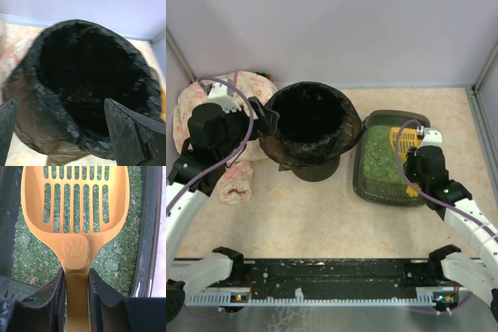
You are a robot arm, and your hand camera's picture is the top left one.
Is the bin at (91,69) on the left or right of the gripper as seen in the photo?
right
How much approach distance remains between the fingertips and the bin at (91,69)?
20.0 centimetres
